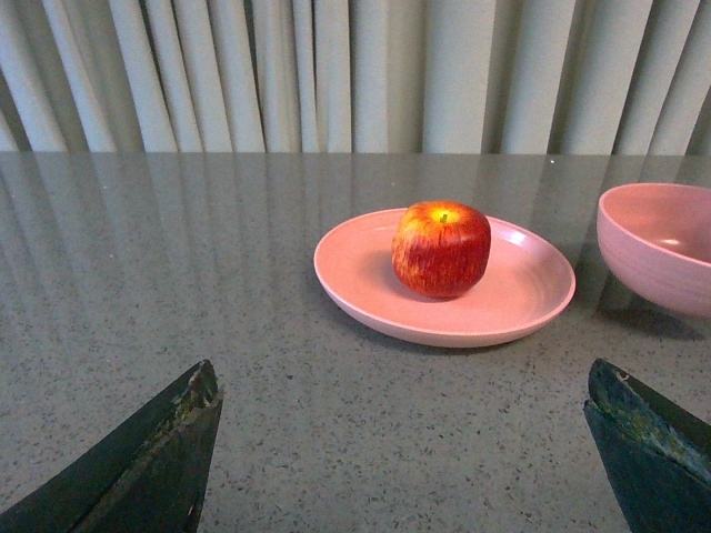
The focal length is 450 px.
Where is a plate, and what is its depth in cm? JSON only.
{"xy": [527, 285], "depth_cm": 34.2}
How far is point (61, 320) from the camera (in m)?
0.316
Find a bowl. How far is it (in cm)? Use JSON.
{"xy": [652, 224], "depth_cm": 36.6}
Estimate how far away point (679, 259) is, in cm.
25.1
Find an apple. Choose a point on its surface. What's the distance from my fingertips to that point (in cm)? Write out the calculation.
Where the fingertips would meet: pixel (394, 366), depth ~ 10.2 cm
Apple: pixel (442, 235), depth ~ 29.4 cm
Forward = object depth - fingertip depth = 29.4 - 10.2 = 19.2 cm
Right of the fingertips ~ 4.9 cm
Down from the fingertips ~ -4.6 cm
Straight-line distance = sqrt(forward**2 + right**2 + down**2) = sqrt(19.2**2 + 4.9**2 + (-4.6)**2) = 20.3 cm
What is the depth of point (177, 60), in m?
0.636
